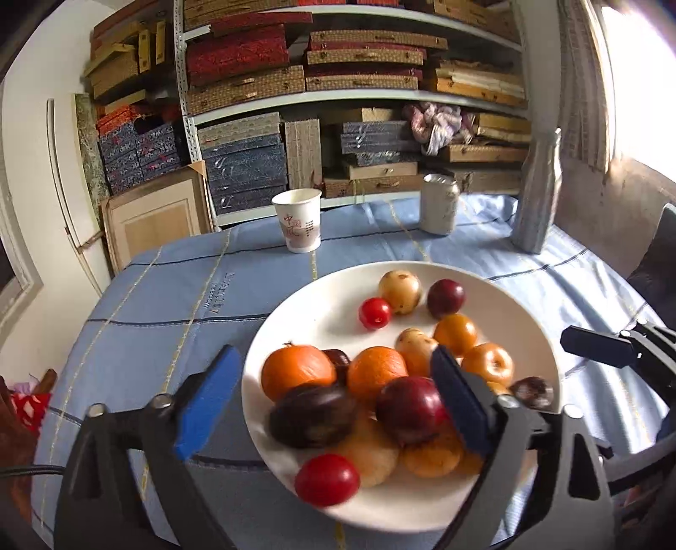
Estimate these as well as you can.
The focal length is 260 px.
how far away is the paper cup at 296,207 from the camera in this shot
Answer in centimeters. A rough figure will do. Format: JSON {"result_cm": 34}
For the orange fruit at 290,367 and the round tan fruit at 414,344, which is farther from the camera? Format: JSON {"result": "round tan fruit"}
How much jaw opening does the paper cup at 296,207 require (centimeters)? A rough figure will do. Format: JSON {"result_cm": 6}
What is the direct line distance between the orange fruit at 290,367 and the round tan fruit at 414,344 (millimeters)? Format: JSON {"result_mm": 88}
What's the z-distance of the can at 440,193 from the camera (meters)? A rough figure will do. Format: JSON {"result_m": 0.36}
